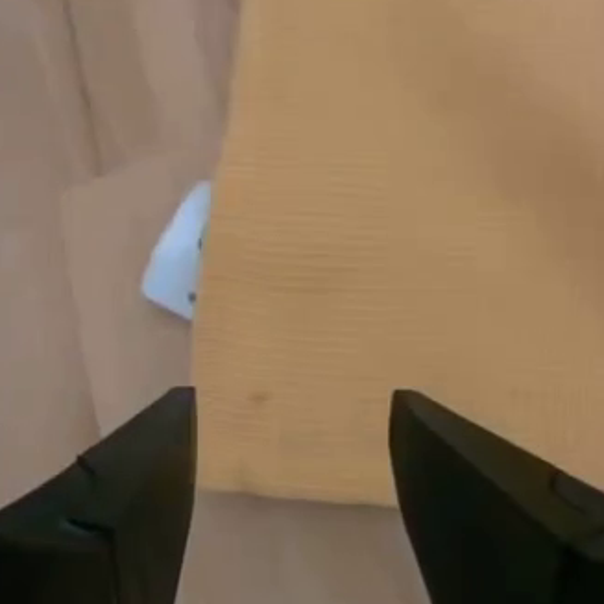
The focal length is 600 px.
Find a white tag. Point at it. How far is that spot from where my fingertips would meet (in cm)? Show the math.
Where the fingertips would meet: at (301, 412), depth ≈ 10.9 cm
White tag: at (180, 274), depth ≈ 20.4 cm
Forward = object depth − fingertip depth = 20.4 − 10.9 = 9.5 cm
Right of the fingertips ≈ -3.2 cm
Down from the fingertips ≈ -3.1 cm
Distance = √(forward² + right² + down²) = √(9.5² + (-3.2)² + (-3.1)²) = 10.5 cm
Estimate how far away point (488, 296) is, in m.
0.179
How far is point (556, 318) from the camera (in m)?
0.173
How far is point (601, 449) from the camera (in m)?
0.164
